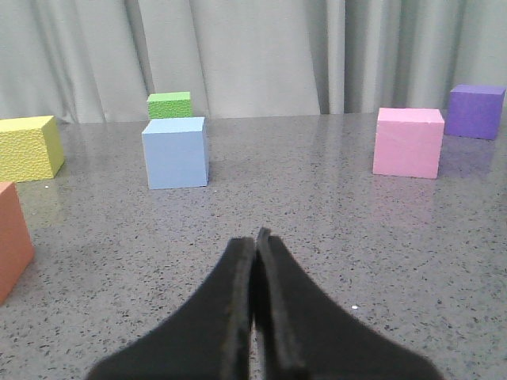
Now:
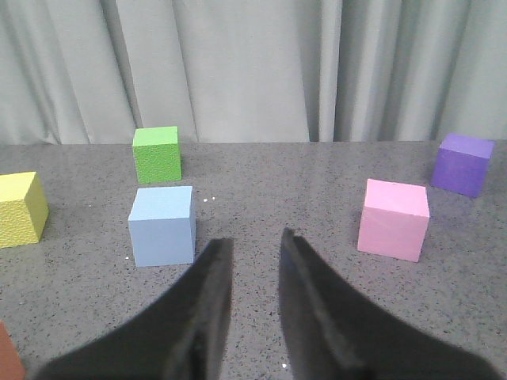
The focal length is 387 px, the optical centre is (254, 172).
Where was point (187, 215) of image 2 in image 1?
[200, 131]
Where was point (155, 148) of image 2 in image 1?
[169, 104]
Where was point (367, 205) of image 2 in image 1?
[380, 119]
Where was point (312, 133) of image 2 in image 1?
[323, 108]
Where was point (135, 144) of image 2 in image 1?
[149, 101]
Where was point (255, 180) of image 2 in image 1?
[267, 137]
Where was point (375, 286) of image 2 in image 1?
[393, 194]
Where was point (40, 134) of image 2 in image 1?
[59, 113]
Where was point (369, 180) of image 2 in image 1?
[381, 109]
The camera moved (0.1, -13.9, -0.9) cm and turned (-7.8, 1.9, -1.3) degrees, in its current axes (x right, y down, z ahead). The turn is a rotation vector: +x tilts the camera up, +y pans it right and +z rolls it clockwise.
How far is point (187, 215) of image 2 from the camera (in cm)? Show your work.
Same point in image 1: (200, 131)
Lens distortion: small
Without the rotation = (200, 131) rotated by (7.8, -1.9, 1.3) degrees = (187, 75)
Disparity in y = 75 − 215 = -140 px
Pixels from centre = 75 − 172 = -97 px
Depth = (focal length × move down − pixels from centre × move ahead) ÷ disparity = (387 × (-13.9) − (-97) × (-0.9)) ÷ (-140) = (-5379.3 − 87.3) ÷ (-140) = -5466.6 ÷ (-140) = 39.0 cm
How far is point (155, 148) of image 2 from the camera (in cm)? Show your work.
Same point in image 1: (169, 104)
Lens distortion: small
Without the rotation = (169, 104) rotated by (7.8, -1.9, 1.3) degrees = (154, 45)
Disparity in y = 45 − 148 = -103 px
Pixels from centre = 45 − 172 = -127 px
Depth = (focal length × move down − pixels from centre × move ahead) ÷ disparity = (387 × (-13.9) − (-127) × (-0.9)) ÷ (-103) = (-5379.3 − 114.3) ÷ (-103) = -5493.6 ÷ (-103) = 53.3 cm
